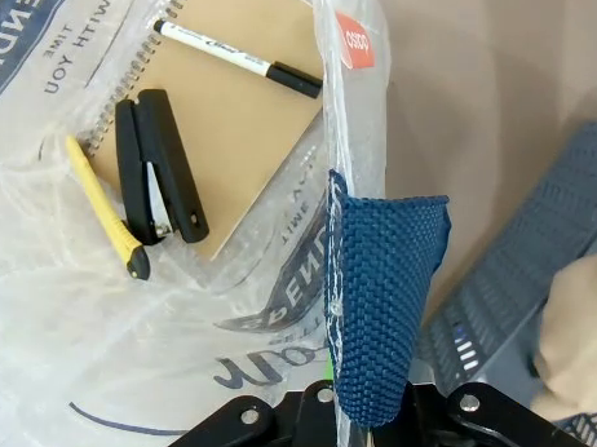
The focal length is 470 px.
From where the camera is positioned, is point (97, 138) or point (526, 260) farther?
point (97, 138)

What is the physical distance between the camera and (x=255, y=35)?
32.6 cm

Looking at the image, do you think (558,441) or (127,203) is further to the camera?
(127,203)

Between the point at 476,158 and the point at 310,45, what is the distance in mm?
155

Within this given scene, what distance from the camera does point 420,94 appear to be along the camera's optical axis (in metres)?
0.341

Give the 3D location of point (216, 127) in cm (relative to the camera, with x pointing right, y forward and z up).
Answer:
(-6.3, 34.8, 7.3)

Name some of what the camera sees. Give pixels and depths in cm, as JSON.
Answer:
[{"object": "basket", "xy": [521, 279], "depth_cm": 27.4}, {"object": "notebook", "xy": [238, 114], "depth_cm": 34.5}]

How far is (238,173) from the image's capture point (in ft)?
1.167

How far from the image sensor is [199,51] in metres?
0.331

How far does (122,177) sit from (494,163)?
11.43 inches

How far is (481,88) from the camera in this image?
13.17 inches

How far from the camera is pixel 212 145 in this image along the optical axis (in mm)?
351

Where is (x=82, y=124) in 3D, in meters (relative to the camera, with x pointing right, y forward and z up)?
(-0.184, 0.362, 0.084)

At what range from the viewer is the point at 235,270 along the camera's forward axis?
38.1 cm

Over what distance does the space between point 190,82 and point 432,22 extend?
7.50 inches

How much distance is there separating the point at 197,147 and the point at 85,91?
4.53 inches

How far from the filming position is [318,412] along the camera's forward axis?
9.7 cm

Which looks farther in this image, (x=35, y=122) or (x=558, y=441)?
(x=35, y=122)
